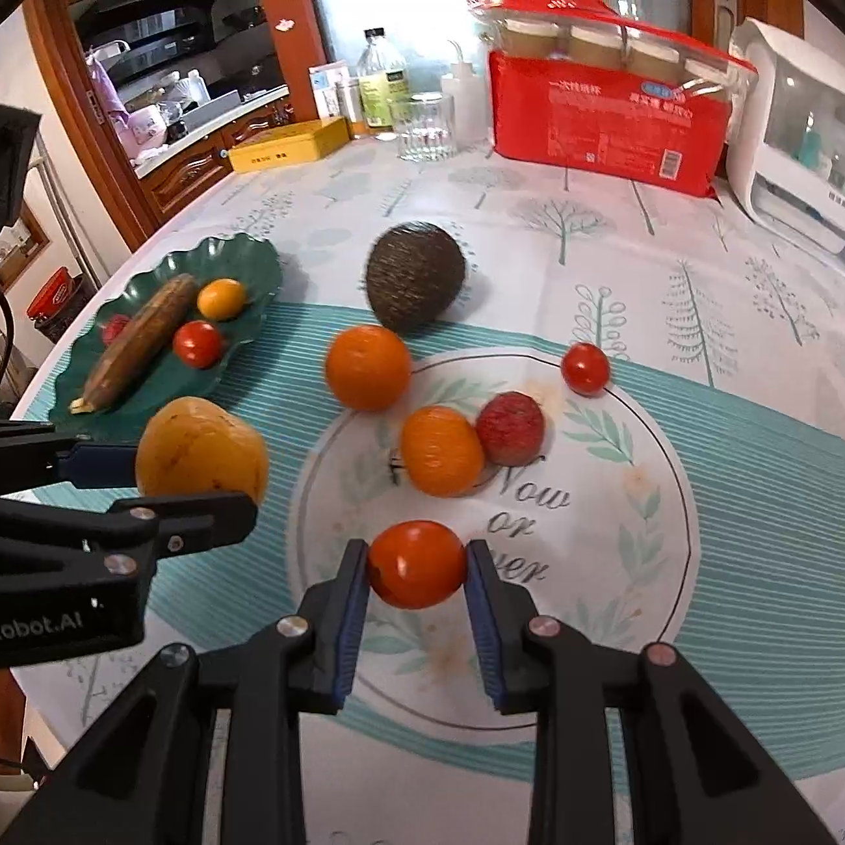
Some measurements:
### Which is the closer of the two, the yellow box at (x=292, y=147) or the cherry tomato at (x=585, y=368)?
the cherry tomato

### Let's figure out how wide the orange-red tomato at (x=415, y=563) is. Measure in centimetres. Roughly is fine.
3 centimetres

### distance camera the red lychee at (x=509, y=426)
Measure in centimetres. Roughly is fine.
17 centimetres

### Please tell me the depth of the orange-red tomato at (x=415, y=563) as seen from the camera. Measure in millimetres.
104 millimetres

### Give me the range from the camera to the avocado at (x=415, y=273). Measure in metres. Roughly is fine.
0.20 metres

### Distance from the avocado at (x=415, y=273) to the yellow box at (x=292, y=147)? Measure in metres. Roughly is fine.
0.46 metres

